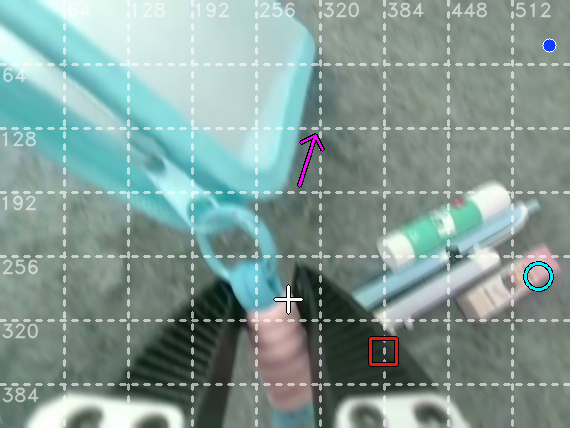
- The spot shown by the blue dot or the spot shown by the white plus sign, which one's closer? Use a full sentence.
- Between the spot shown by the white plus sign and the spot shown by the blue dot, the one more in the foreground is the spot shown by the white plus sign.
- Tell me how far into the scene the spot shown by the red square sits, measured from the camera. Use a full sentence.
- From where the picture was taken, the spot shown by the red square is about 0.093 metres away.
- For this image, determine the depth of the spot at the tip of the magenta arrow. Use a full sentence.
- Relative to the camera, the spot at the tip of the magenta arrow sits at a depth of 0.257 metres.
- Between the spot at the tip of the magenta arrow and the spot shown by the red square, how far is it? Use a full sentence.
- The distance from the spot shown by the red square to the spot at the tip of the magenta arrow is 0.184 metres.
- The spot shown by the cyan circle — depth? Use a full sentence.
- Seen from the camera, the spot shown by the cyan circle lies at a depth of 0.232 metres.
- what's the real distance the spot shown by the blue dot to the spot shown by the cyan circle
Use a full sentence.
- In the real scene, the spot shown by the blue dot and the spot shown by the cyan circle are separated by 0.179 metres, point to point.
